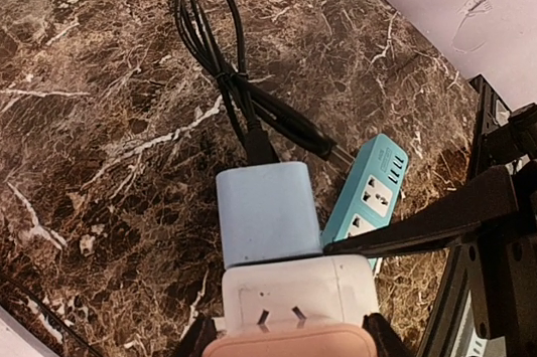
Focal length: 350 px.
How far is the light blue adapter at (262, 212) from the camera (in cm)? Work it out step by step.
True span ~ 4.0 cm
Endpoints: (219, 220), (314, 204)
Span in pixels = sqrt((314 - 219)**2 + (220 - 204)**2) = 96 px
Depth = focal length * true span / span in pixels = 350 * 4.0 / 96 = 14.6 cm
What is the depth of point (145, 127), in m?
0.288
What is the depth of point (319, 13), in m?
0.471
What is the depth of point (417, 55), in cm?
55.3
